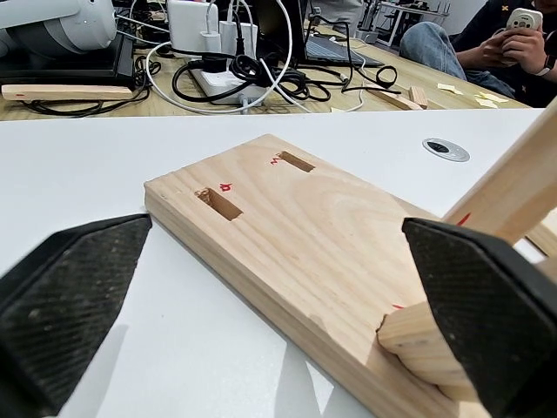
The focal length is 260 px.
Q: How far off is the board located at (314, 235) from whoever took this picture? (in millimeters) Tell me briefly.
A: The camera is separated from the board located at (314, 235) by 171 mm.
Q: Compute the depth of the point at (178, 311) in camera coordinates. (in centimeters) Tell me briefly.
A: The range from the camera to the point at (178, 311) is 15.2 cm.
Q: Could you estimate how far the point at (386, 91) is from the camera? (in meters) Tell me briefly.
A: The depth of the point at (386, 91) is 0.561 m.
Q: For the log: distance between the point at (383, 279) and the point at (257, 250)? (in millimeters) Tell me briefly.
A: As the crow flies, the point at (383, 279) to the point at (257, 250) is 76 mm.
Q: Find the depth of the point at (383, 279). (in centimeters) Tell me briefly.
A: Relative to the camera, the point at (383, 279) sits at a depth of 15.4 cm.
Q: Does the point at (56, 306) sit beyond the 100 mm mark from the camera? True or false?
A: false
